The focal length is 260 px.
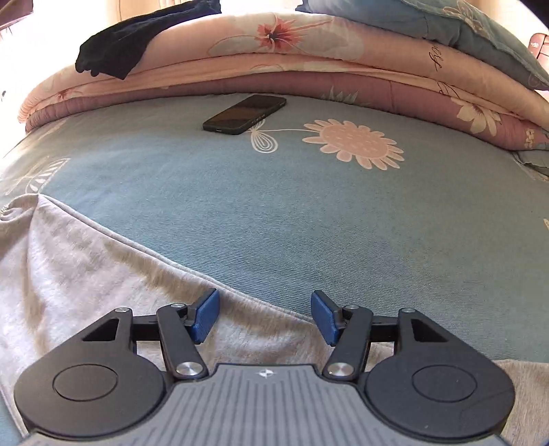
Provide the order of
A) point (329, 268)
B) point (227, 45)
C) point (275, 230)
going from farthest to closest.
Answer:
point (227, 45) → point (275, 230) → point (329, 268)

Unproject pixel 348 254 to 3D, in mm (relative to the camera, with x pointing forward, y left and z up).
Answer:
(199, -66, -15)

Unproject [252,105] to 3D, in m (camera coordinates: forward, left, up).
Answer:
(0.417, 0.026, 0.235)

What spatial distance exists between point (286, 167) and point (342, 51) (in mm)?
319

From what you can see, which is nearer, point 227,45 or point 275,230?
point 275,230

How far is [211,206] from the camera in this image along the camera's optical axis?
0.237 meters

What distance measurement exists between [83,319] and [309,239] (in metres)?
0.194

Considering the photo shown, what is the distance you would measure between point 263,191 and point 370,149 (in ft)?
0.584

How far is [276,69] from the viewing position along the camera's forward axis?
1.415 ft

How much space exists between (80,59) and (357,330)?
71.2 centimetres

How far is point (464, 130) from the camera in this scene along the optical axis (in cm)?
41.3

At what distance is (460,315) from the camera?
0.154 meters

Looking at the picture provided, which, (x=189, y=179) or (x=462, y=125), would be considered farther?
(x=462, y=125)

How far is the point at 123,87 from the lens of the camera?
19.15 inches

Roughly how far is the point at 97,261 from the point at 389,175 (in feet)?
1.062

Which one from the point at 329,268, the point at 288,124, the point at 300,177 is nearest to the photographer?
the point at 329,268

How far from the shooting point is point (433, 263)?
0.625 ft

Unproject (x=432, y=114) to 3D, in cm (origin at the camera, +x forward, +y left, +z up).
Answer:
(41.7, -35.6, 26.2)

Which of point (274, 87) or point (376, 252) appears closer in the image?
point (376, 252)

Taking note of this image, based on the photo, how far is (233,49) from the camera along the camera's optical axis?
1.364 ft

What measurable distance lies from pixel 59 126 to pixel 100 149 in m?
0.396

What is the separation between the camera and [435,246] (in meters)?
0.203

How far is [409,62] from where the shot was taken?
0.360 meters
